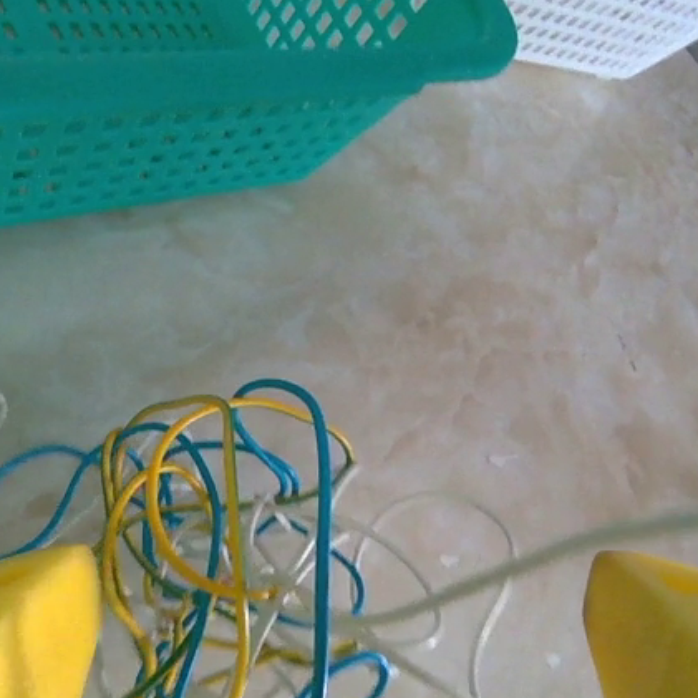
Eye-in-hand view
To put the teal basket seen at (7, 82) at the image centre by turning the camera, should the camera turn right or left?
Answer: Left
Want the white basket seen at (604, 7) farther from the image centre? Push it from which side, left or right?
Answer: Left
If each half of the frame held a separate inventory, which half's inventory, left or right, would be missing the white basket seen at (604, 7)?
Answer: Left
